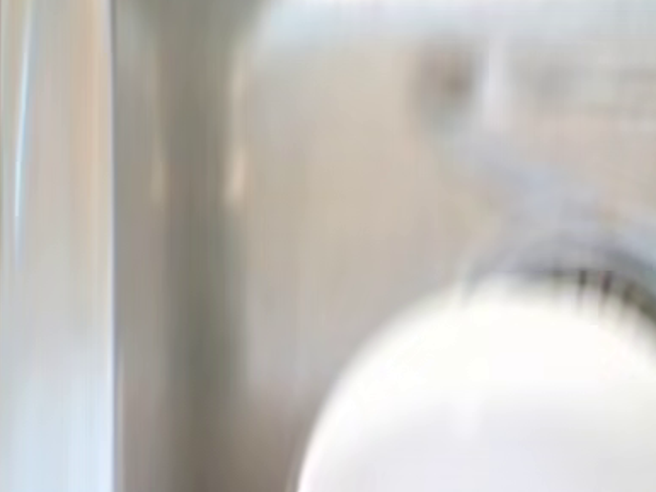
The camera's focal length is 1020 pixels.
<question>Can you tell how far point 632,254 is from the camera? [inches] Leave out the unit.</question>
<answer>16.5</answer>
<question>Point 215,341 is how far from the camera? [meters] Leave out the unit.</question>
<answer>0.413</answer>
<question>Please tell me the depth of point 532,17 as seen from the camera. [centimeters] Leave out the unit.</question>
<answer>42.7</answer>
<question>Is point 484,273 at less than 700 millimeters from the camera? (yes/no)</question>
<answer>yes</answer>
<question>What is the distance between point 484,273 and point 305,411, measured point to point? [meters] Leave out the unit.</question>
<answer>0.092</answer>
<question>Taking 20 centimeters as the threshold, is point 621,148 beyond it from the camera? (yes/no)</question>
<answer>yes</answer>
